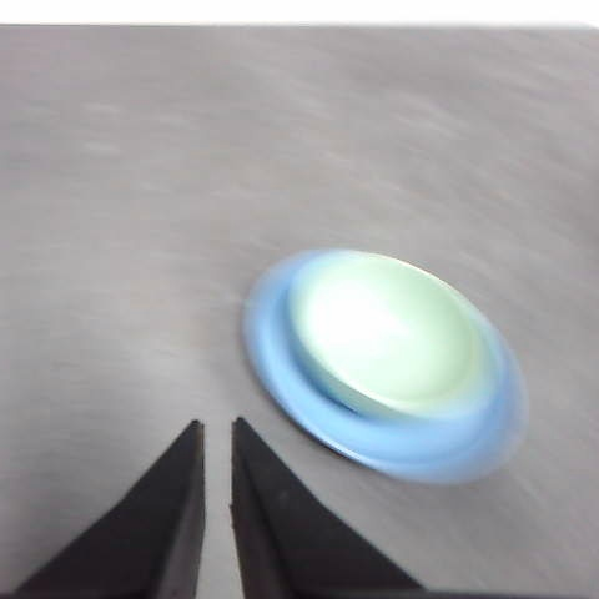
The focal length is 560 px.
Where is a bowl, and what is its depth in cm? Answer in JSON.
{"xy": [391, 330], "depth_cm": 44.9}
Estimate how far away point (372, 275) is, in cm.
46.4
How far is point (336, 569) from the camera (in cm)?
7.0
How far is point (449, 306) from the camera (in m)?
0.444
